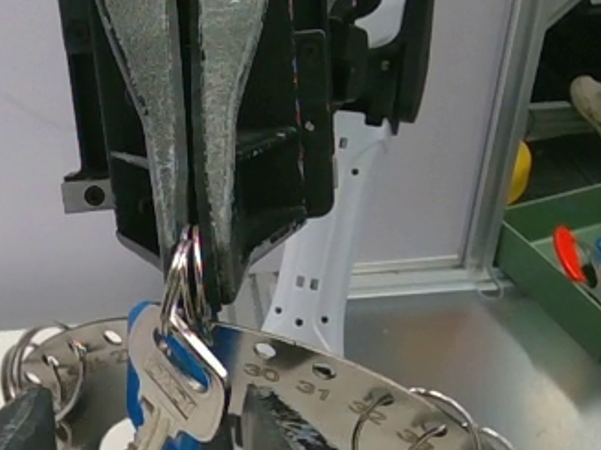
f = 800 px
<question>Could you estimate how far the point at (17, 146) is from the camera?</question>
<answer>Maybe 77.1 cm.</answer>
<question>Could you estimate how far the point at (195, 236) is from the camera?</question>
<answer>Maybe 16.0 cm.</answer>
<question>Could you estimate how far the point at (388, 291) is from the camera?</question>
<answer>Maybe 90.2 cm.</answer>
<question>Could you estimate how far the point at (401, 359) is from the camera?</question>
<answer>Maybe 81.4 cm.</answer>
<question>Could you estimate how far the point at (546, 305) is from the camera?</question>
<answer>Maybe 88.0 cm.</answer>
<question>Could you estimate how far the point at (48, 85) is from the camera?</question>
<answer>Maybe 74.5 cm.</answer>
